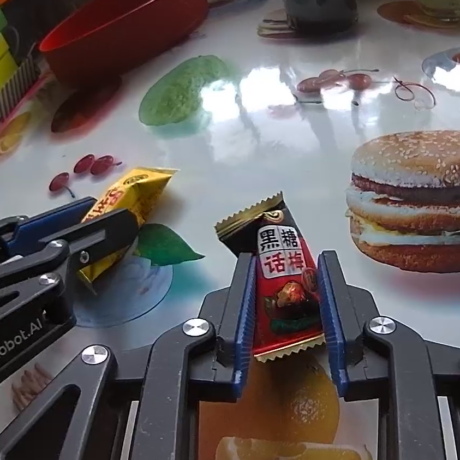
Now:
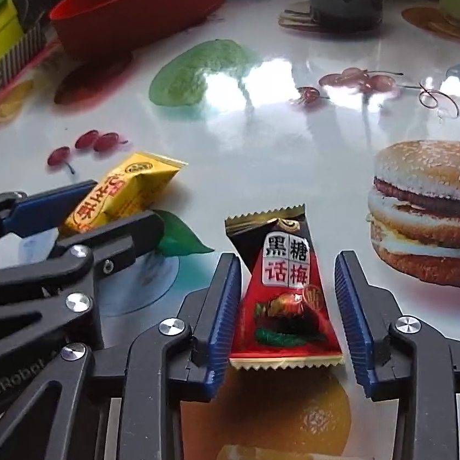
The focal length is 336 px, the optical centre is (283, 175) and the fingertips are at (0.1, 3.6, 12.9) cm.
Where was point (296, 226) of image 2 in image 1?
[280, 216]
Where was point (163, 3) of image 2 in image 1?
[146, 25]
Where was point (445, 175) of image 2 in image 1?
[422, 165]
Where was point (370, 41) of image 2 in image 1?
[349, 41]
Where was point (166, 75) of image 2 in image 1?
[153, 95]
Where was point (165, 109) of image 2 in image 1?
[154, 128]
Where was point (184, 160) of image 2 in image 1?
[174, 167]
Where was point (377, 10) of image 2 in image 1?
[352, 10]
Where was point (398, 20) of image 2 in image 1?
[374, 17]
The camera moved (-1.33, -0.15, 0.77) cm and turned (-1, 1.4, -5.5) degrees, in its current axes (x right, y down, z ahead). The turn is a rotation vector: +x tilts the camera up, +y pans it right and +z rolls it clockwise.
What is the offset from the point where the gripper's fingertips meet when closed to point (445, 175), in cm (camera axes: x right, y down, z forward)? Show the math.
Match in image 1: (422, 165)
Lens distortion: too large to triangulate
Depth ≈ 15.2 cm
Right of the camera ≈ 8.0 cm
Down from the camera ≈ 0.0 cm
Offset = (right, down, depth) − fingertips = (8.0, 0.0, 15.2) − (0.1, 3.6, 12.9) = (7.9, -3.6, 2.3) cm
Between the fingers? no
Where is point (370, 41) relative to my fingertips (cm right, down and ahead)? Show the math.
Match in image 1: (349, 41)
Lens distortion: too large to triangulate
Depth ≈ 24.2 cm
Right of the camera ≈ 6.8 cm
Down from the camera ≈ -10.5 cm
Offset = (right, down, depth) − fingertips = (6.8, -10.5, 24.2) − (0.1, 3.6, 12.9) = (6.7, -14.1, 11.3) cm
Between the fingers? no
